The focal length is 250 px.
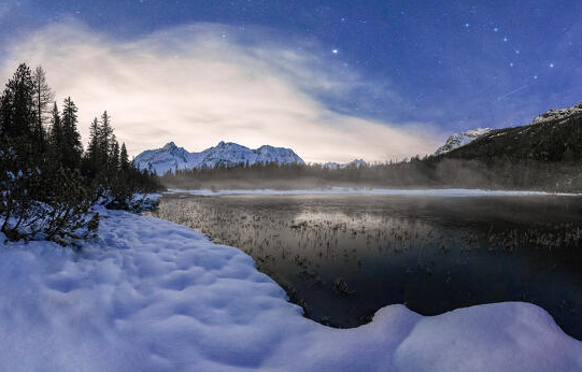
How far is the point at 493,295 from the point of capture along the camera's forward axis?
7719 mm

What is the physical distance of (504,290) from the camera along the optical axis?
7.99 metres

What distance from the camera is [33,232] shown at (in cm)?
597

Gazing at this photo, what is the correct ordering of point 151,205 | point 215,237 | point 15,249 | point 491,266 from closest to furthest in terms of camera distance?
point 15,249 < point 491,266 < point 215,237 < point 151,205

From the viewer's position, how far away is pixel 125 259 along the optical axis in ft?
22.5

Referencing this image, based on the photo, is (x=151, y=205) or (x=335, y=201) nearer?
(x=151, y=205)

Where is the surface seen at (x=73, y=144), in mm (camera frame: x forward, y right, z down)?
(48142, -41641, -7947)

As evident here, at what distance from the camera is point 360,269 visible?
9.66 meters

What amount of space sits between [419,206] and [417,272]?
2656 cm

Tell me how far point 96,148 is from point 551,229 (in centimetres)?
7508

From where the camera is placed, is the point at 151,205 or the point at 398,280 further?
the point at 151,205

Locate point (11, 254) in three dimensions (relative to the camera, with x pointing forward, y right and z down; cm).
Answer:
(479, -525, 128)

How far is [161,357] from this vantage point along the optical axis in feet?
11.6

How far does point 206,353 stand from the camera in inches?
148

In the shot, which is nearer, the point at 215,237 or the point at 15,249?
the point at 15,249

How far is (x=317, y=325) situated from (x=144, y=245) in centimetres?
638

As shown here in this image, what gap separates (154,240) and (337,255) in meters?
7.39

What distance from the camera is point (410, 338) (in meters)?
4.21

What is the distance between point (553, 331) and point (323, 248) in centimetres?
866

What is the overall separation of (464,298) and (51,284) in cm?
1005

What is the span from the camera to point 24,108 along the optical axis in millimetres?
33763

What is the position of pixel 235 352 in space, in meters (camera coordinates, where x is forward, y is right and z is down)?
(3.86, -0.84, 2.51)

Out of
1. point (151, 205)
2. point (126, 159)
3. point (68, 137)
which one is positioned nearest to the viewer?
point (151, 205)
